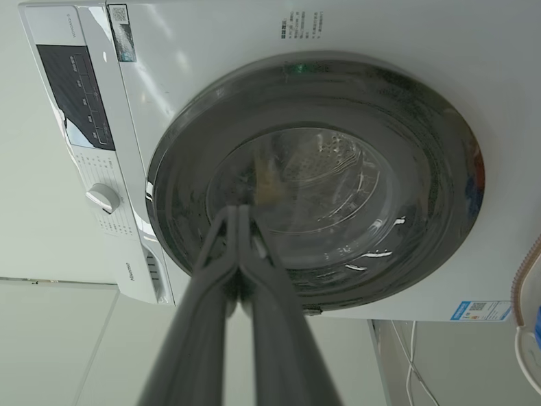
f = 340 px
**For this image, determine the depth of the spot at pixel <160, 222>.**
The spot at pixel <160, 222> lies at roughly 52.0 cm from the camera.

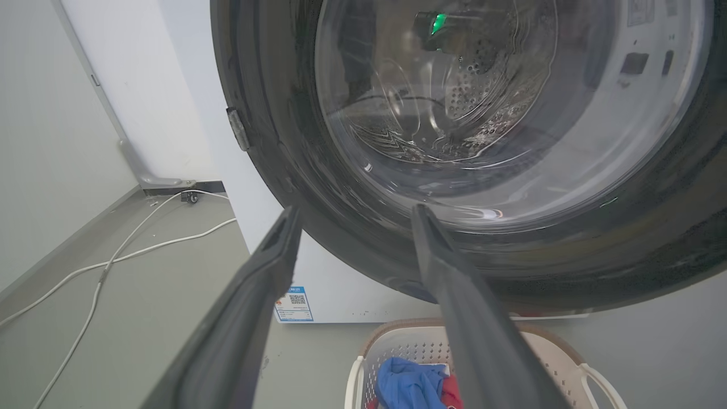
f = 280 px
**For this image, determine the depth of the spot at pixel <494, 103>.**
The spot at pixel <494, 103> lies at roughly 35.4 cm from the camera.

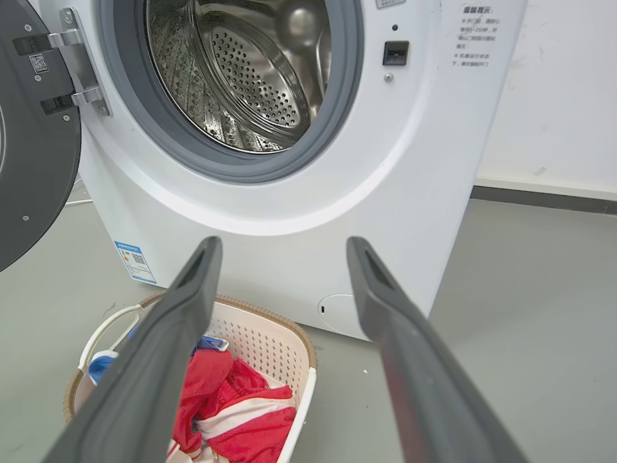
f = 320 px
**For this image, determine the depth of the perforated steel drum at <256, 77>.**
The perforated steel drum at <256, 77> lies at roughly 73.1 cm from the camera.

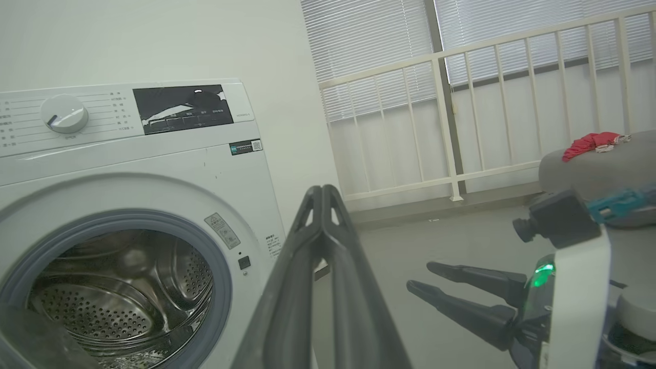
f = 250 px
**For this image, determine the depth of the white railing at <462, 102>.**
The white railing at <462, 102> lies at roughly 168.1 cm from the camera.

